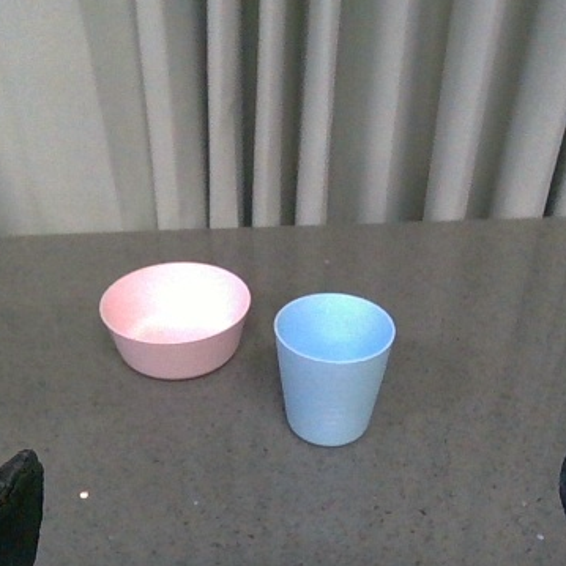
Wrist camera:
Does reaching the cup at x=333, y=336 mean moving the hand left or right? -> Right
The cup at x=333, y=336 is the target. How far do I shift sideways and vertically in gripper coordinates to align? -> Right: 5.2 cm, down: 16.2 cm
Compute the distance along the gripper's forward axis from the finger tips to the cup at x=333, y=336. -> Approximately 30.7 cm
